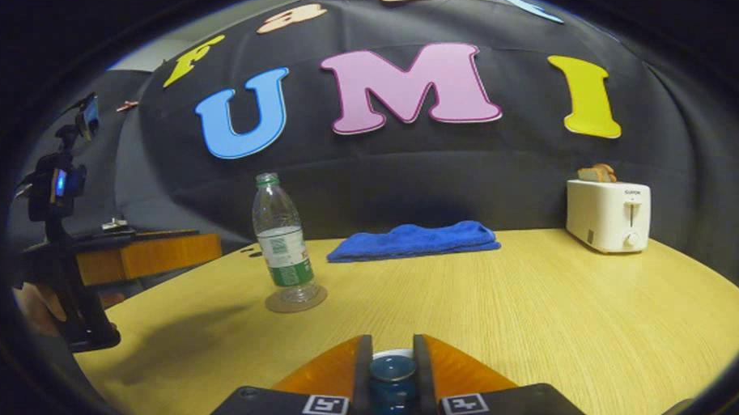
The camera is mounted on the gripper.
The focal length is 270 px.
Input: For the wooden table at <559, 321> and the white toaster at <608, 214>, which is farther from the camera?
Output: white toaster
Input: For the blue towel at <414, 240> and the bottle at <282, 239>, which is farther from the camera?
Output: blue towel
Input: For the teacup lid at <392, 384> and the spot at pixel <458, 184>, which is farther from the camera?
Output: spot at pixel <458, 184>
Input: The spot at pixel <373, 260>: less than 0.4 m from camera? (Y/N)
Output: N
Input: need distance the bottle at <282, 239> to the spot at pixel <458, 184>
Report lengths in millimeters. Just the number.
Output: 408
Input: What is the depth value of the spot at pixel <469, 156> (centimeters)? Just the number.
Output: 54.0
